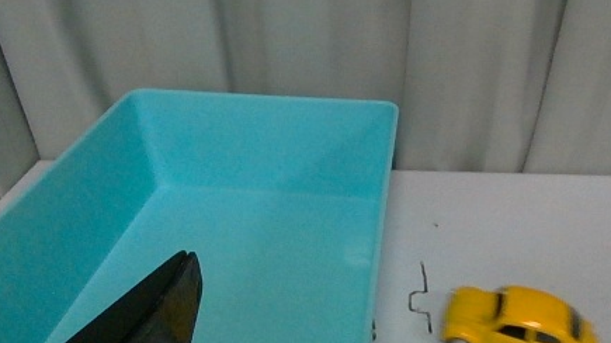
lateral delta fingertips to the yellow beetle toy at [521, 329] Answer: 3.7 in right
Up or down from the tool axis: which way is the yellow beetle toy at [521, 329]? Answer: down
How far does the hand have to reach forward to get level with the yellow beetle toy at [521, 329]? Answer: 7.1 in
